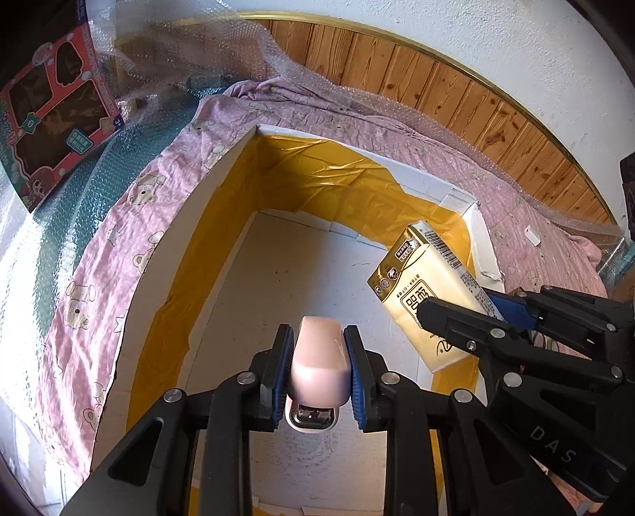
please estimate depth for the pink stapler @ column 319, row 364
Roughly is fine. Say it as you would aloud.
Eight centimetres.

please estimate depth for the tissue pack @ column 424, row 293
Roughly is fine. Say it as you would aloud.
Twelve centimetres.

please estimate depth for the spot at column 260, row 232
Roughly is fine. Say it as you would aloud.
Twenty-seven centimetres.

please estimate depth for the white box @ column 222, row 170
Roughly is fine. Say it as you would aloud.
Sixteen centimetres.

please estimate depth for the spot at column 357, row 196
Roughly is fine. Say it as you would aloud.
Twenty-four centimetres.

